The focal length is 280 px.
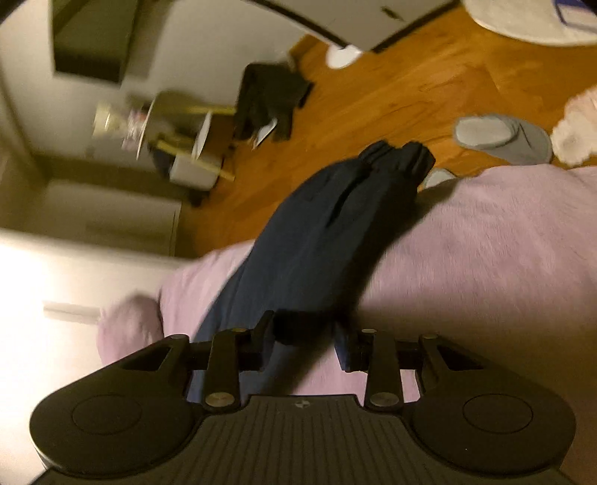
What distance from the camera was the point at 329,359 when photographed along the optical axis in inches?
6.11

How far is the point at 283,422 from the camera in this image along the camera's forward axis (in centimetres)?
5.0

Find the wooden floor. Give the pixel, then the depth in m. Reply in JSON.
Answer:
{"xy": [391, 93], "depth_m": 0.803}

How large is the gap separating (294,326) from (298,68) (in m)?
1.566

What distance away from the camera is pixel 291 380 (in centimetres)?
16.6

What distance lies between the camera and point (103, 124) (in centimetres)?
134.0

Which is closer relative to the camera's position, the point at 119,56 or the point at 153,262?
the point at 119,56

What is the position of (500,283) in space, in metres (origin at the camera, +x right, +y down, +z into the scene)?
(0.082, 0.013, 0.094)

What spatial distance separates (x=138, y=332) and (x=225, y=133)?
4.937 ft

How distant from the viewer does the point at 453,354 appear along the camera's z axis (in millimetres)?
75

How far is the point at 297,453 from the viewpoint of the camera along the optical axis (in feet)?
0.135

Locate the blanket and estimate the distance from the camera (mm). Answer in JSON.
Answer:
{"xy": [485, 253], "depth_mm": 107}

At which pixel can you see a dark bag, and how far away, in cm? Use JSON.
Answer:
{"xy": [268, 101], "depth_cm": 124.4}

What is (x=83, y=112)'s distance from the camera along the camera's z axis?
1.469 metres

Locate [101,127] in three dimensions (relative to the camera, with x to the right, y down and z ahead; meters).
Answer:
(-1.342, -0.840, 1.357)

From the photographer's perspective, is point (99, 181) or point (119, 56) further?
point (99, 181)

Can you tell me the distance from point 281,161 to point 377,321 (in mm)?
1312

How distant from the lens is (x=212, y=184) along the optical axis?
2.135m

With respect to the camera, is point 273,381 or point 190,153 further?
point 190,153

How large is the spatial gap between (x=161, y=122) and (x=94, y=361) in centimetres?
186.3
